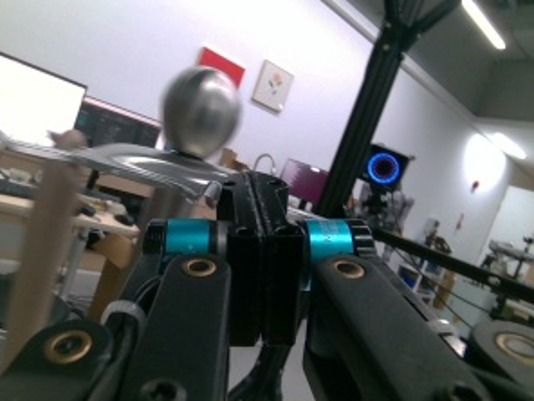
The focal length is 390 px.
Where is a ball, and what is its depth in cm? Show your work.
Location: (201, 111)
Opposite edges: (201, 65), (201, 158)
Size in pixels = 158 - 65 = 93 px
Physical size ≈ 3.5 cm
Distance from the camera = focal length * physical size / size in pixels = 390 * 3.5 / 93 = 14.7 cm
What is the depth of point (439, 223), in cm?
544.8
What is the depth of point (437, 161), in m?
5.23
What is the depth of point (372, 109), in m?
1.40
